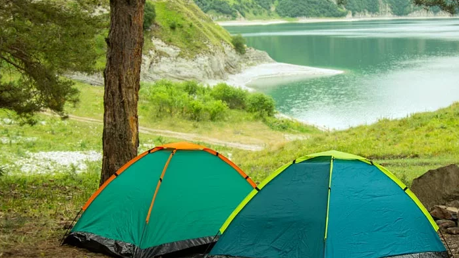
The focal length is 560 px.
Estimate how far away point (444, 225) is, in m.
8.422
